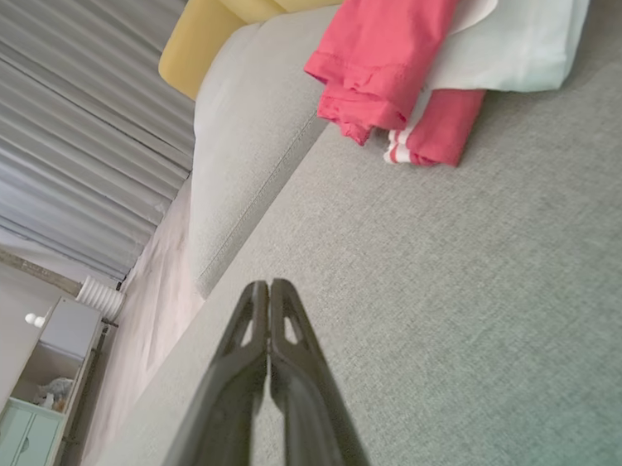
1. Can you tell me whether pixel (58,365) or pixel (112,106) is closer to the camera?
A. pixel (112,106) B. pixel (58,365)
B.
2. Can you tell me whether pixel (600,323) or pixel (39,151) is closer to the camera?
A. pixel (600,323) B. pixel (39,151)
A.
3. Can you tell me whether pixel (262,295) or pixel (224,102) is closer to the camera?
A. pixel (262,295) B. pixel (224,102)
A.
4. How far does pixel (135,61) lie from the point of view of this shot?
A. 6.06 metres B. 3.21 metres
B.
5. Pixel (39,151) is how far from pixel (135,61)?
A. 0.42 metres B. 1.13 metres C. 0.69 metres
B.
6. What's the distance between pixel (600,323) and pixel (58,365)?
A. 1.59 metres B. 3.04 metres C. 5.78 metres
B.
